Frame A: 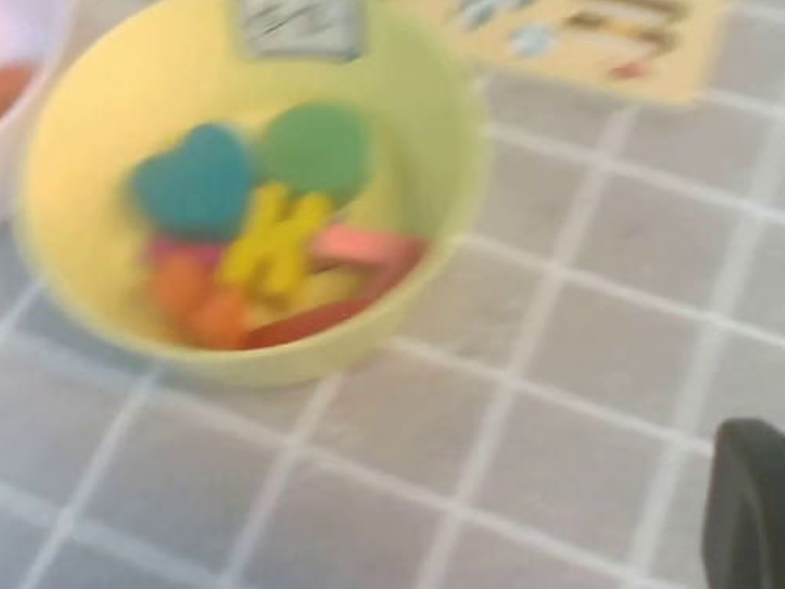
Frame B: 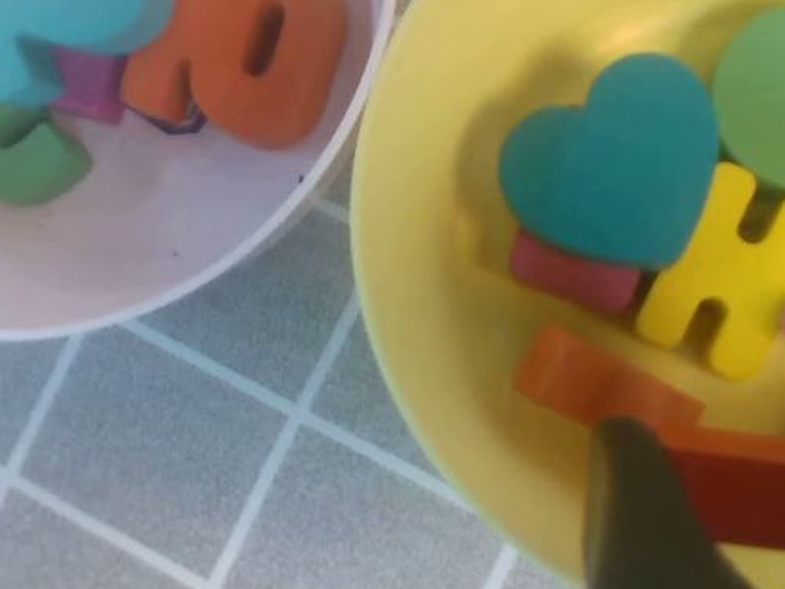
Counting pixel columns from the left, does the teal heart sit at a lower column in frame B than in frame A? no
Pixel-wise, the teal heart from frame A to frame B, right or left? right
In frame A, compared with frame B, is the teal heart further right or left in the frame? left
